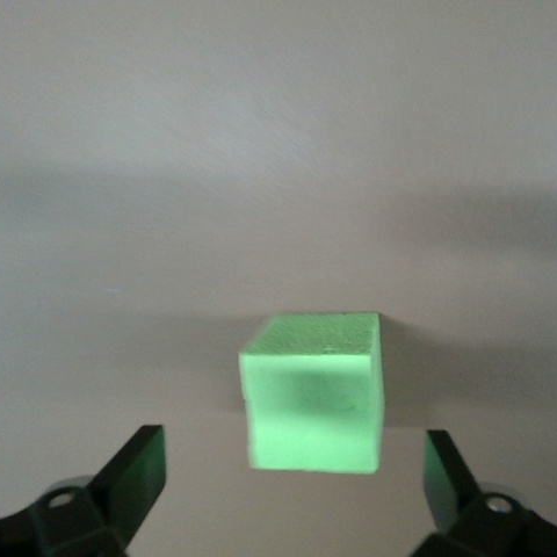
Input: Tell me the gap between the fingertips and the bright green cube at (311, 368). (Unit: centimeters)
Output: 4.3
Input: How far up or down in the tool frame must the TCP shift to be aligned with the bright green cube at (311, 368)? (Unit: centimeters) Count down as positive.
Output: -2.1
